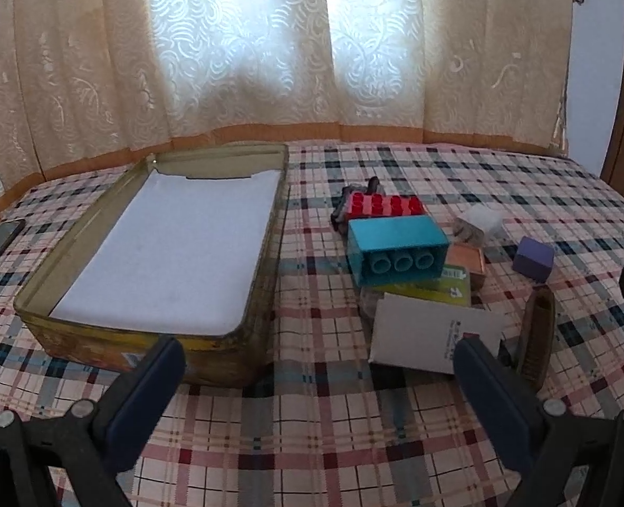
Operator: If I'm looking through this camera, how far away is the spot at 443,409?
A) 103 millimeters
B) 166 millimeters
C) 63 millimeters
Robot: B) 166 millimeters
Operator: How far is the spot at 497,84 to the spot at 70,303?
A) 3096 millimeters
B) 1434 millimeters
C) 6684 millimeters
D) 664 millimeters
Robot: D) 664 millimeters
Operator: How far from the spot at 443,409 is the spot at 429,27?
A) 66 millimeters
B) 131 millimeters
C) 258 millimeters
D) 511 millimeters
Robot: D) 511 millimeters
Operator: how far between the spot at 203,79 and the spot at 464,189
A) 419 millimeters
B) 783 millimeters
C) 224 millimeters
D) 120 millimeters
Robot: A) 419 millimeters
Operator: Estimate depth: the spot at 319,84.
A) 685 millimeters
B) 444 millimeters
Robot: B) 444 millimeters
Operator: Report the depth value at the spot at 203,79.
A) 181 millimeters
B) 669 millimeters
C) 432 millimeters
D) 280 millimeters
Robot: C) 432 millimeters
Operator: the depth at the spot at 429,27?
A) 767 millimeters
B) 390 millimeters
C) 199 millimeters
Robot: B) 390 millimeters
